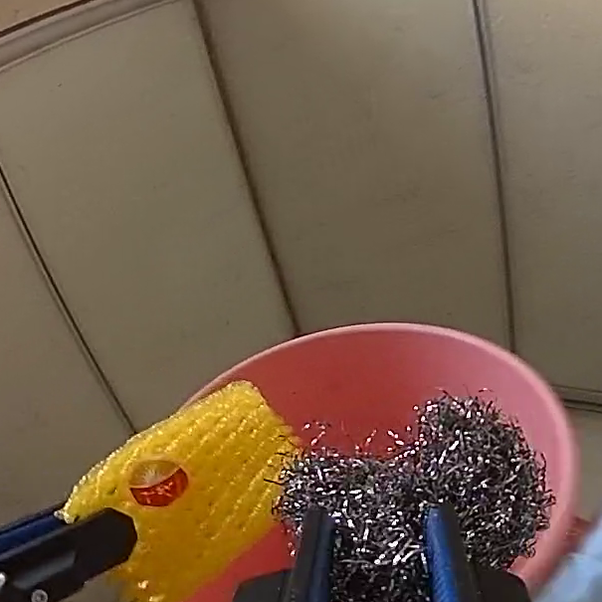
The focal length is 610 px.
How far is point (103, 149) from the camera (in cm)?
63.0
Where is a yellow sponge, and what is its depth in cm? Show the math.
Position in the image: (195, 482)
Edges: (142, 431), (241, 554)
Size in the image = sqrt((241 - 142)**2 + (554 - 431)**2) = 158 px
Real size ~ 4.9 cm
Distance = focal length * real size / size in the image = 610 * 4.9 / 158 = 18.9 cm
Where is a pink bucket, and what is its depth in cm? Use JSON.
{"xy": [366, 378], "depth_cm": 38.6}
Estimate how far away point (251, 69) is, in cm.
74.9
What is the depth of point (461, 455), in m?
0.14
